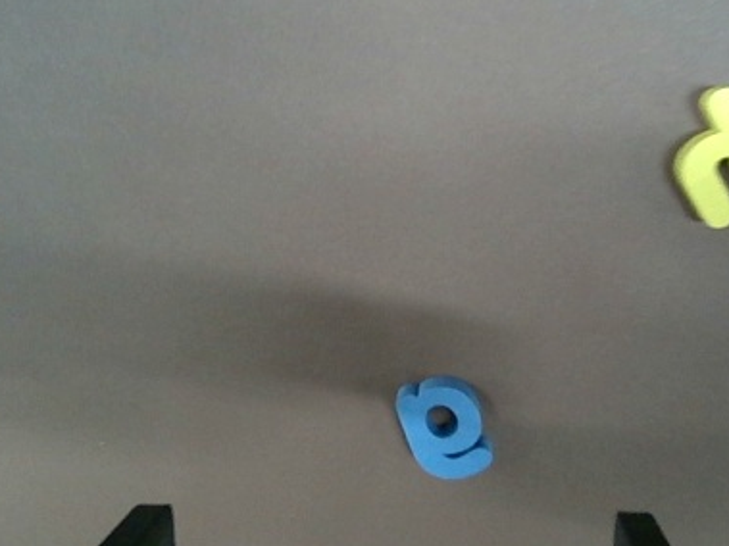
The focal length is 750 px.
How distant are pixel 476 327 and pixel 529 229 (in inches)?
1.34

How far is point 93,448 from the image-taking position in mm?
252

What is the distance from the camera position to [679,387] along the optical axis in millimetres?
219

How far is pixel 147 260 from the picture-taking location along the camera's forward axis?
0.226 m

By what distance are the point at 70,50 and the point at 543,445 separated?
0.584ft

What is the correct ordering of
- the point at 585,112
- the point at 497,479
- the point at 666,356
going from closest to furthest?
the point at 585,112
the point at 666,356
the point at 497,479

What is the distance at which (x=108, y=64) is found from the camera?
0.206 m

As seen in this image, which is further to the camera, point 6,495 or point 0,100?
point 6,495

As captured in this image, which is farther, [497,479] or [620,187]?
[497,479]

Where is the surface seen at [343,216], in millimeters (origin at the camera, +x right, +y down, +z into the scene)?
(-6, -16, 213)

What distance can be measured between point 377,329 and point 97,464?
0.106 metres

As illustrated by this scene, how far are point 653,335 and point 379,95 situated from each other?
106 mm

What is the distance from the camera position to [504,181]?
20.4cm

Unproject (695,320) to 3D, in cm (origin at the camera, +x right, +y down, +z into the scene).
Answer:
(9.7, 1.4, 21.1)

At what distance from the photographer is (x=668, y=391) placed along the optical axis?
8.66 inches

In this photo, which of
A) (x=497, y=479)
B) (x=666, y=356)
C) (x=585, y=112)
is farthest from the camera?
(x=497, y=479)

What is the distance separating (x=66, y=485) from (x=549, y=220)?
181mm

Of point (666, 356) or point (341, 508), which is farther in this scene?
point (341, 508)

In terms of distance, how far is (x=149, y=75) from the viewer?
20.6 cm

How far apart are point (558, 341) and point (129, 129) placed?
13.6 cm

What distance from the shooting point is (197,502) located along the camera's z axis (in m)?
0.255

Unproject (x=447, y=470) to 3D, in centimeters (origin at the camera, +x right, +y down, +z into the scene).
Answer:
(2.6, 6.1, 23.0)

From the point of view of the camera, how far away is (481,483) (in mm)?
240
